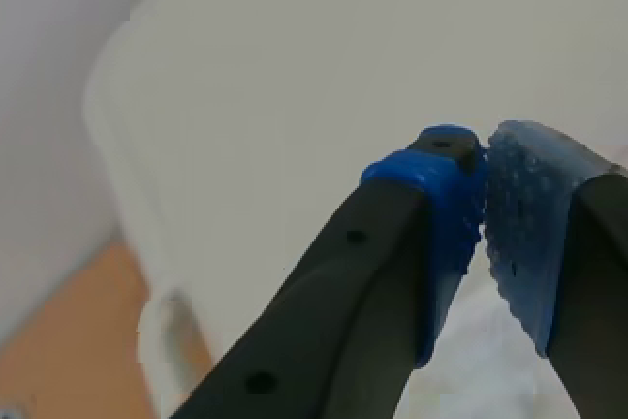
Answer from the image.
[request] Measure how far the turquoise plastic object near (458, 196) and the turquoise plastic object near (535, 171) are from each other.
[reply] Around 1.2 cm, point to point.
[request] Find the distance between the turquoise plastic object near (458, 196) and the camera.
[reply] Approximately 11.3 cm.
